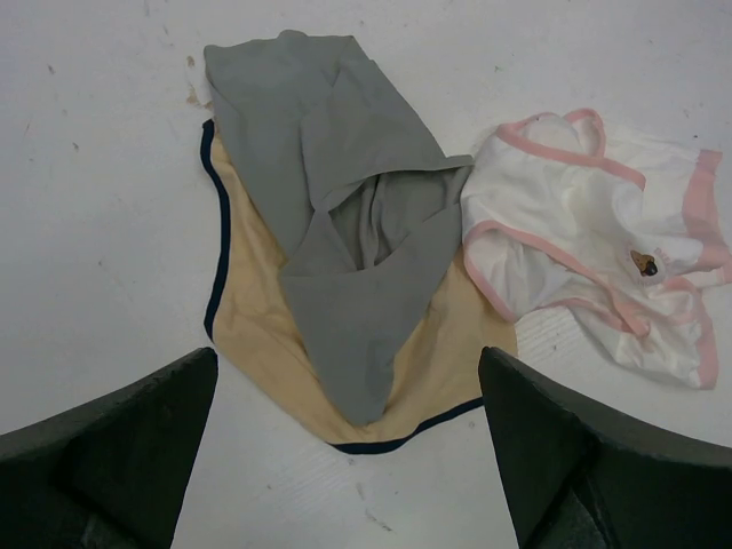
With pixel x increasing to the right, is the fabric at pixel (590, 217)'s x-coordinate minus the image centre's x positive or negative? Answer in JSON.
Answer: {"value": "positive"}
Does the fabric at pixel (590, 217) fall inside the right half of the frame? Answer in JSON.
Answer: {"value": "yes"}
